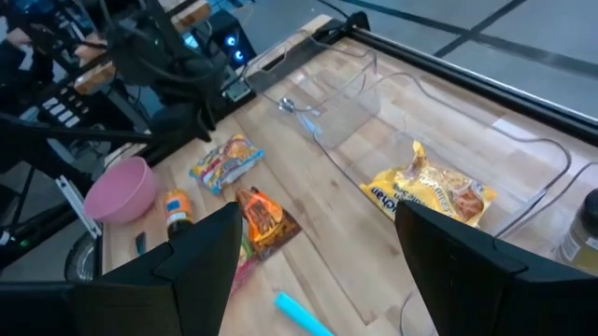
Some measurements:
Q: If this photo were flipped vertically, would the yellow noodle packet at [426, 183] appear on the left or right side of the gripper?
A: Right
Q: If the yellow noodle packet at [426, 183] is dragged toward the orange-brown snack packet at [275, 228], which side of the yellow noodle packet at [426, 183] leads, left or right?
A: Left
